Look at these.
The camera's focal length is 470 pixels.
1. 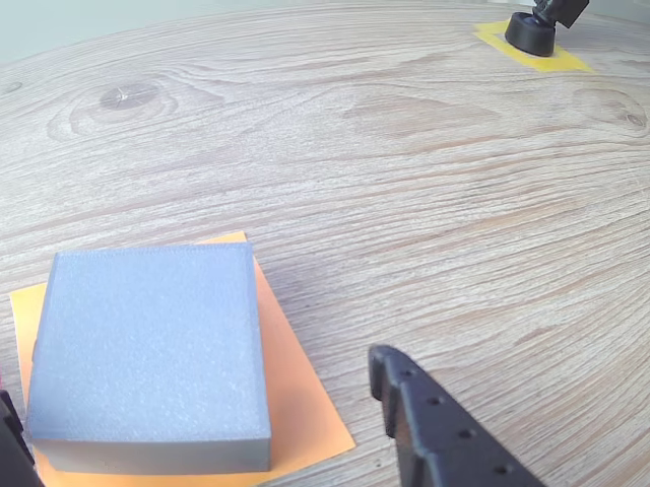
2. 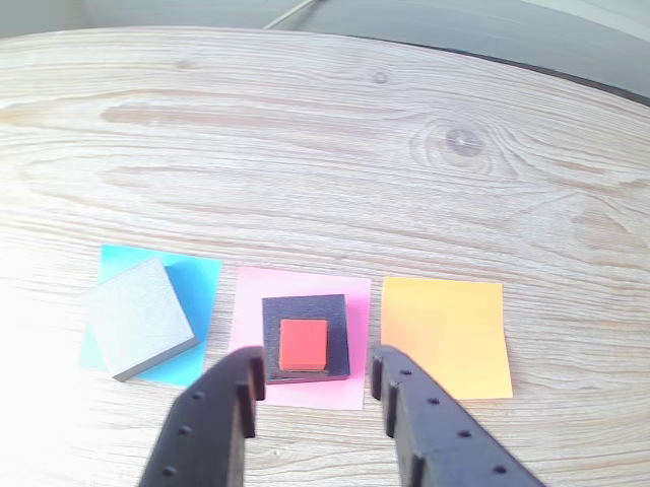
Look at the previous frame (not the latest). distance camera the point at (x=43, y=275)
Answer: ~272 mm
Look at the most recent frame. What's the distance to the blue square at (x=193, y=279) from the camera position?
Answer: ~311 mm
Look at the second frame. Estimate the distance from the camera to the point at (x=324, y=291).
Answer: ~308 mm
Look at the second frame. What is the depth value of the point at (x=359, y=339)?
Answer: ~292 mm
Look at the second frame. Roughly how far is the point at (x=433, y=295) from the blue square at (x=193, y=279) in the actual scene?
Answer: ~165 mm
